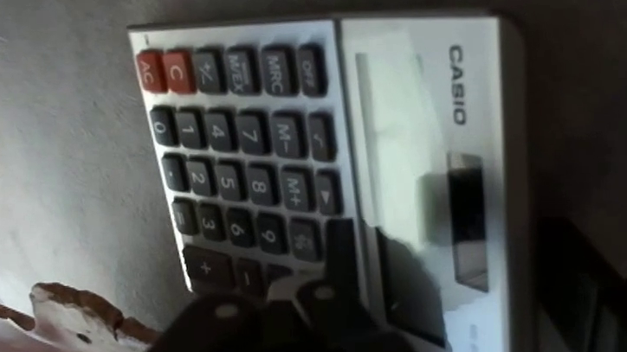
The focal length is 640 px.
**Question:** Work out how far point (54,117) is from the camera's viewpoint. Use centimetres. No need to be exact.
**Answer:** 28

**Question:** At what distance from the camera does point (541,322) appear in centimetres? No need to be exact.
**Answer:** 18

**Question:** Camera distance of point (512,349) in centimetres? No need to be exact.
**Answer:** 16

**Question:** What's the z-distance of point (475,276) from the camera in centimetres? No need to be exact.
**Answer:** 16

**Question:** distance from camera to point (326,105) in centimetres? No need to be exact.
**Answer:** 18

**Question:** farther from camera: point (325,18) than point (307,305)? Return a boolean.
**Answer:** true

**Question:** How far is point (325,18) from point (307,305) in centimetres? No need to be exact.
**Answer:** 8

